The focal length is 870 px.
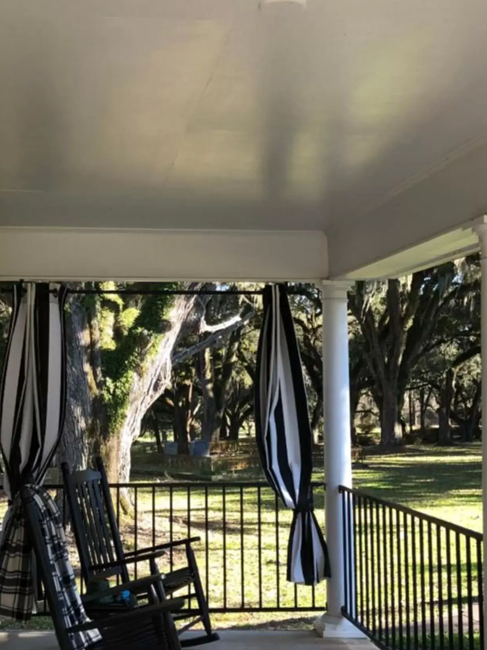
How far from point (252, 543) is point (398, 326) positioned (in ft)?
32.0

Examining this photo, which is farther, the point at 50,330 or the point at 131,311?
the point at 131,311

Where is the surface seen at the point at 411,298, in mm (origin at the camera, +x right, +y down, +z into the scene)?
(3257, -527, 17346)

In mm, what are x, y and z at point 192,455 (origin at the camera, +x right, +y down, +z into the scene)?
(-968, 2436, 16207)

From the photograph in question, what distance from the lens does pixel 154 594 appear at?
4.16 m

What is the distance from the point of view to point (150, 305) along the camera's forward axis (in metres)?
8.34

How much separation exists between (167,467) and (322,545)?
33.4 ft

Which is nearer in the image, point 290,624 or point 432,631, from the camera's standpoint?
point 432,631

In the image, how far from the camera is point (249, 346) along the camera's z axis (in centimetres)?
2117

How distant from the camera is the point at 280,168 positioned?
3576mm

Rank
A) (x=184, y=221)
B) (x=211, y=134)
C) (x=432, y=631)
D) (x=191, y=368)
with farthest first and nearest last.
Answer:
1. (x=191, y=368)
2. (x=184, y=221)
3. (x=432, y=631)
4. (x=211, y=134)

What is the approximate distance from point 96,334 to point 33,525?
4.68 metres

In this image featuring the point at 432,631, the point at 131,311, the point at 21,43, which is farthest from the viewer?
the point at 131,311

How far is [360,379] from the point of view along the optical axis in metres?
22.8

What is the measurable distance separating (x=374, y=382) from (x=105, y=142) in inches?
708

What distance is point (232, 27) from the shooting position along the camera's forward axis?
2148 millimetres

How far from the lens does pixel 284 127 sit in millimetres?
3001

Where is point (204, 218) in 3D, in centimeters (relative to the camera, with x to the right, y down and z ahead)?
(-21, -57, 462)

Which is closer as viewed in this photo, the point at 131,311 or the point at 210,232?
the point at 210,232

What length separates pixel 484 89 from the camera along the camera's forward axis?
105 inches

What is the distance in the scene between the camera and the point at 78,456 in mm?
7691

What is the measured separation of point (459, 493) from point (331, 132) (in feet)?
32.8

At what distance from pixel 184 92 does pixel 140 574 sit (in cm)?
498
